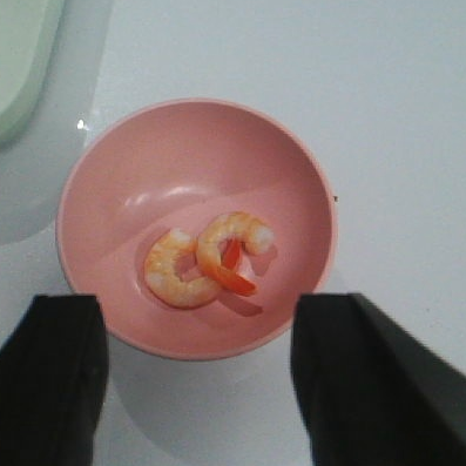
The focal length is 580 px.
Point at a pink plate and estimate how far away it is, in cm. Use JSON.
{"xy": [184, 161], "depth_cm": 33.3}
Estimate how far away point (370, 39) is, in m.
0.396
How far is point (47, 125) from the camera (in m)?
0.375
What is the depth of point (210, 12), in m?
0.410
